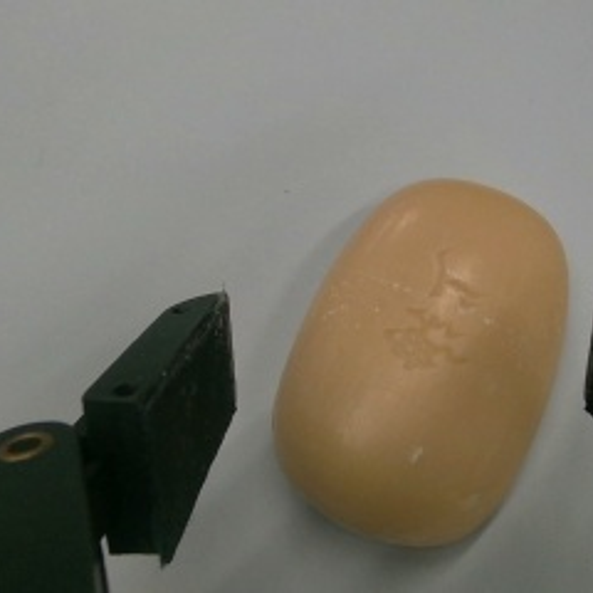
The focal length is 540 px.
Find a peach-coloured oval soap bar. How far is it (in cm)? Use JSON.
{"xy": [413, 396], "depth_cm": 11.1}
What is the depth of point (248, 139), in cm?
17.5
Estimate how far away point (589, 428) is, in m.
0.13
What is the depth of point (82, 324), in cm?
14.4
